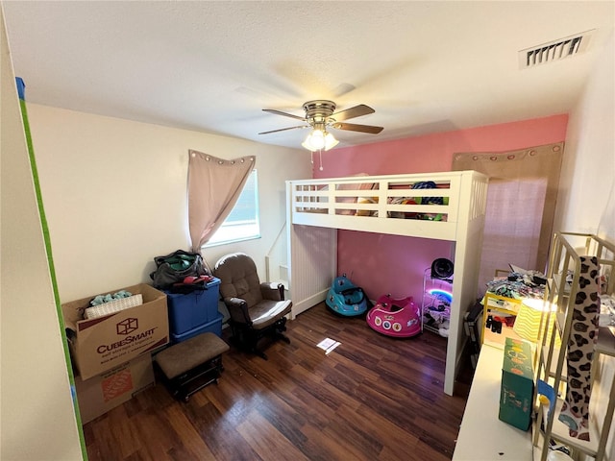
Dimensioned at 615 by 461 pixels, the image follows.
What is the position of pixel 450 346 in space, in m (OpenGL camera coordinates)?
(1.21, -0.99, -2.12)

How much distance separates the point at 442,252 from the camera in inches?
117

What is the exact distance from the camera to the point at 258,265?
351 cm

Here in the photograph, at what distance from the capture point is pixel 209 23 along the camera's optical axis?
1009mm

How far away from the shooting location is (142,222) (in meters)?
2.45

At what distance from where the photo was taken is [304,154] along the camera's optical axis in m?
3.96

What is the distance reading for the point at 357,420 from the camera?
1893 millimetres

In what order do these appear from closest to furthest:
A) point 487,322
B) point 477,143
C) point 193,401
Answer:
point 487,322
point 193,401
point 477,143

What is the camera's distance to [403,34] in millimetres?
1082

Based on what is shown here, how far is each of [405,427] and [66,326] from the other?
262 centimetres

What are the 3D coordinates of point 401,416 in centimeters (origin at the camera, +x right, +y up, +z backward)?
(72, -143, -192)

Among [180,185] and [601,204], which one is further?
[180,185]

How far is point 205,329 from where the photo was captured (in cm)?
254

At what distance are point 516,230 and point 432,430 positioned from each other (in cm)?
201

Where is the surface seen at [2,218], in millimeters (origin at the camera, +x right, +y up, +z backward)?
(-523, 21, -428)

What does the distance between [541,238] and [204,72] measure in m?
3.16

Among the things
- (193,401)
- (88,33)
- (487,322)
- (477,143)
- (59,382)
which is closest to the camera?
(59,382)

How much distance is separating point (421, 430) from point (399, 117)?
2523 mm

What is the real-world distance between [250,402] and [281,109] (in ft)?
7.94

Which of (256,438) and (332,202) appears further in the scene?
(332,202)

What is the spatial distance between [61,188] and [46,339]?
7.10 feet

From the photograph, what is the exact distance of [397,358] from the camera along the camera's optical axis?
2559 millimetres

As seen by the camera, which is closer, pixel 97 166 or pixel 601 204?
pixel 601 204
